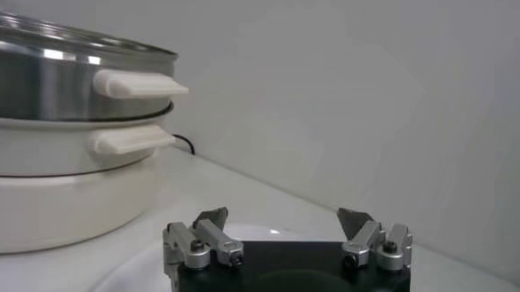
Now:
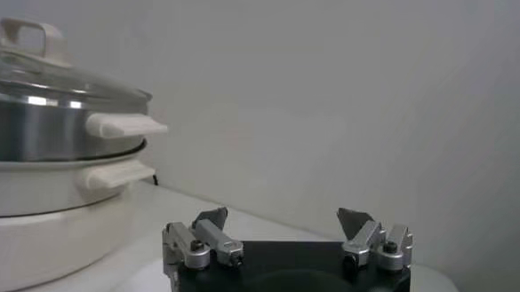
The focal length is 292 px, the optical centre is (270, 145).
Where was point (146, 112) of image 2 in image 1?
[170, 72]
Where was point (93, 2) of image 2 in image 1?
out of view
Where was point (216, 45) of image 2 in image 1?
[254, 2]
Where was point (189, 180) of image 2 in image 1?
[222, 150]
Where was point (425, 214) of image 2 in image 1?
[491, 207]
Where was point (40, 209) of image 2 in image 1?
[51, 172]
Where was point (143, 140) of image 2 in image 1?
[170, 103]
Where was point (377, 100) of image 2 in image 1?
[441, 66]
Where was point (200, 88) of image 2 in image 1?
[235, 51]
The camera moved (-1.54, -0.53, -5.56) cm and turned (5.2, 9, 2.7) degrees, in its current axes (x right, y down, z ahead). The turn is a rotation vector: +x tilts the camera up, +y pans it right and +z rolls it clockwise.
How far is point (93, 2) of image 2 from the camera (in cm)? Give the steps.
Match in image 1: out of view, so can't triangulate
Estimated depth: about 67.6 cm
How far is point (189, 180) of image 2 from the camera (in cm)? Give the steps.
Match in image 1: (222, 150)
Lens distortion: small
With the camera's turn undone = (222, 150) rotated by (-5.2, -9, -2.7) degrees = (174, 181)
Shift in x = 174 - 189 = -15 px
Pixels from centre = 174 - 270 = -96 px
Depth = (focal length * move right - pixels from centre * move ahead) / shift = (292 * (-1.54) - (-96) * (-5.56)) / (-15) = (-449.68 - 533.76) / (-15) = -983.44 / (-15) = 65.6 cm
